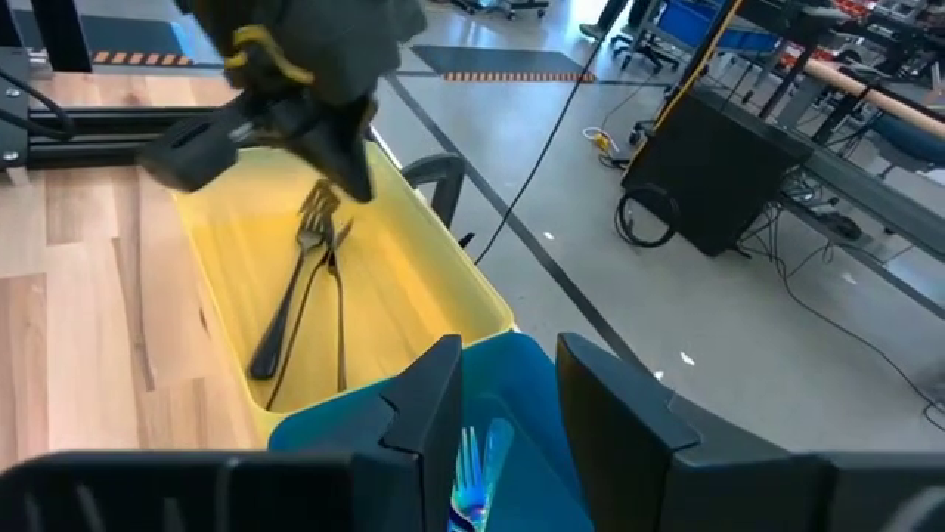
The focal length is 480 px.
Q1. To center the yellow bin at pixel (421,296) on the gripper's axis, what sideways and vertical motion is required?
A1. 5.4 centimeters left, 11.8 centimeters down

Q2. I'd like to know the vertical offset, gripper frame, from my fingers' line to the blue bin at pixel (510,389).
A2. 16.3 centimeters down

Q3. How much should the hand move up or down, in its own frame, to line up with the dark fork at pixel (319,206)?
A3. 5.2 centimeters down

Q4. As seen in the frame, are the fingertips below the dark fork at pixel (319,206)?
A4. Yes

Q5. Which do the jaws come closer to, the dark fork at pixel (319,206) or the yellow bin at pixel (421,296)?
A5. The yellow bin

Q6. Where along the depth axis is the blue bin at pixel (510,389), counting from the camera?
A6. About 37.2 centimeters

